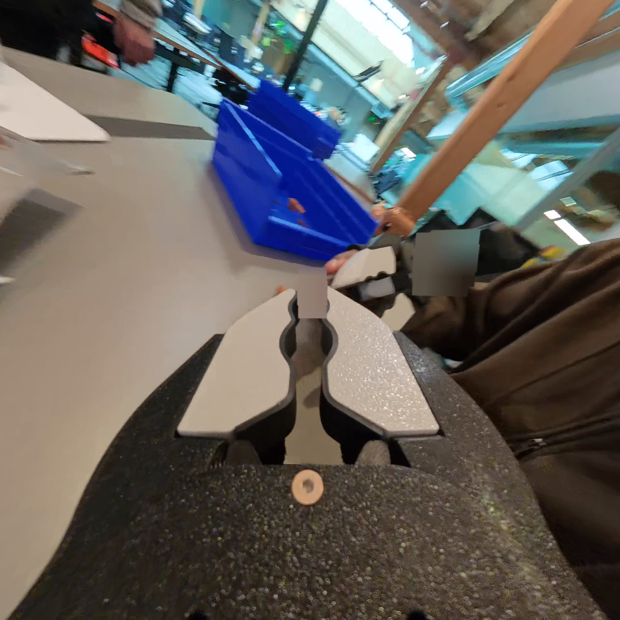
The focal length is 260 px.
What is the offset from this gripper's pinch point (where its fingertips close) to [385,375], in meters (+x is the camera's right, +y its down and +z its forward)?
(0.023, 0.029, -0.066)

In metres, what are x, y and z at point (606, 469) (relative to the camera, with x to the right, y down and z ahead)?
(0.254, 0.136, 0.222)

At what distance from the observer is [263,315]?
0.104 m

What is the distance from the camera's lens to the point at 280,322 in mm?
101

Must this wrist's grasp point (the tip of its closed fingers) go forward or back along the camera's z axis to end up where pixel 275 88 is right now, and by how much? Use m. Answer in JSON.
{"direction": "forward", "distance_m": 0.743}

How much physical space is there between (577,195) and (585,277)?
4.763 metres

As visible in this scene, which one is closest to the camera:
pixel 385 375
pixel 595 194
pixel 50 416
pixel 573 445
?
pixel 385 375

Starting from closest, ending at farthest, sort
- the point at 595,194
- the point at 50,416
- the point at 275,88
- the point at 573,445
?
the point at 50,416 → the point at 573,445 → the point at 275,88 → the point at 595,194

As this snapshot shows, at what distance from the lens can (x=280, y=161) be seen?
56.9cm

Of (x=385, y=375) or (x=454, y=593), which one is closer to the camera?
(x=454, y=593)

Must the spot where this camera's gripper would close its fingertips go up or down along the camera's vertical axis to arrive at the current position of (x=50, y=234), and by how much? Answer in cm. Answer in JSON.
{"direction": "up", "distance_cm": 5.0}

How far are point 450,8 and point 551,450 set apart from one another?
21.068ft

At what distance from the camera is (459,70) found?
15.619 ft

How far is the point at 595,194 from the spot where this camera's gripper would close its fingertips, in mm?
5190

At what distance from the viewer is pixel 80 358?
160mm

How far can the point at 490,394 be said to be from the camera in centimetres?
32.8

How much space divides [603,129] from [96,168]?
15.251 ft

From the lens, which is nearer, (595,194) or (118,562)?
(118,562)

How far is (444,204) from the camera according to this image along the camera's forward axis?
4187mm

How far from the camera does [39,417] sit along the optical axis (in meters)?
0.133

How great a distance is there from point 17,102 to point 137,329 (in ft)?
1.071

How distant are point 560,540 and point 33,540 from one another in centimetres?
35.3

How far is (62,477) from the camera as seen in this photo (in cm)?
12.3

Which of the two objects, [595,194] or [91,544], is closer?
[91,544]

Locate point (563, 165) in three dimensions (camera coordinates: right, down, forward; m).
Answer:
(3.428, -1.955, 3.520)

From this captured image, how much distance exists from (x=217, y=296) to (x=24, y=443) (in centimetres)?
16.4

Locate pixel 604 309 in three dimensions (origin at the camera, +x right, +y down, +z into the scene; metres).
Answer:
(0.318, -0.001, 0.281)
